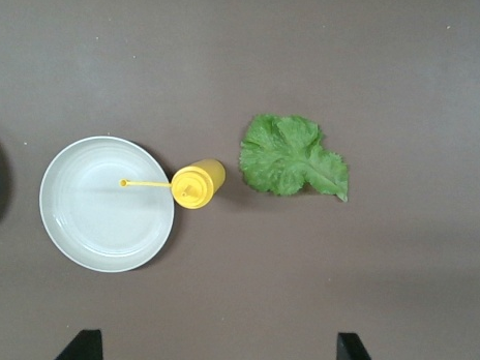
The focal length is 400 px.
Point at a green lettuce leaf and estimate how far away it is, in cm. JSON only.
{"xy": [285, 157], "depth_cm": 55.8}
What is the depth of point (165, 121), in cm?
57.4
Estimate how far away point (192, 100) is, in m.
0.57
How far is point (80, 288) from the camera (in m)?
0.62
